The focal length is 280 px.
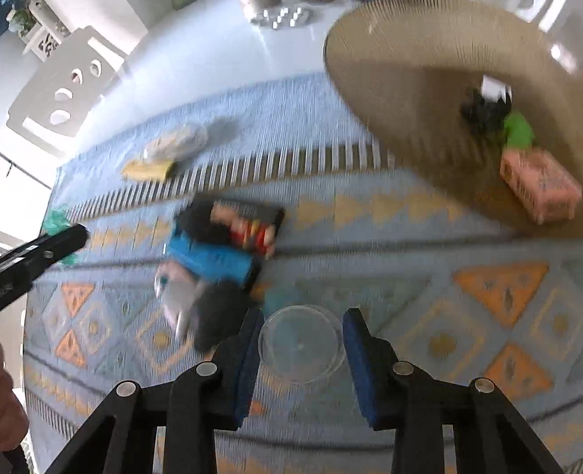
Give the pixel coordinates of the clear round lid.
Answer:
[300,345]

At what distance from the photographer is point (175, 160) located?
9.37 inches

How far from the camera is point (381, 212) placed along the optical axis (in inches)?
7.00

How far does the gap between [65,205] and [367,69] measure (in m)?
0.418

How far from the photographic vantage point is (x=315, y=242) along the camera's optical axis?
0.183 m

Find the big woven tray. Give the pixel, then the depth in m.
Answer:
(409,64), 0.208 m

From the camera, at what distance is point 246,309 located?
0.155 m

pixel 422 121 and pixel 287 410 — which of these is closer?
pixel 287 410

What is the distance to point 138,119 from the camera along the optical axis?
31.3 centimetres

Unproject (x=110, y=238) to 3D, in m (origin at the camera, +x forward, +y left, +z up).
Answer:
(0.243, 0.189, 0.000)

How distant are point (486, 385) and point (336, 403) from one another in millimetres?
104

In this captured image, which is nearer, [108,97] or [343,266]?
[343,266]

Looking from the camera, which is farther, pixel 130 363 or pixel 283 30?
pixel 283 30

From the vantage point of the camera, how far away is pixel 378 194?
7.20 inches

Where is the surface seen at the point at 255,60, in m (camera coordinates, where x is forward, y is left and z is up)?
(0.289, 0.046, 0.219)

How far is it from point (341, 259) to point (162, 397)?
13.4 cm

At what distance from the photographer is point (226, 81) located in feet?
0.932

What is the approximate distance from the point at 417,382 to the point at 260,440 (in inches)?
5.16

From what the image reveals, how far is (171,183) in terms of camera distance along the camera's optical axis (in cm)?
24.1
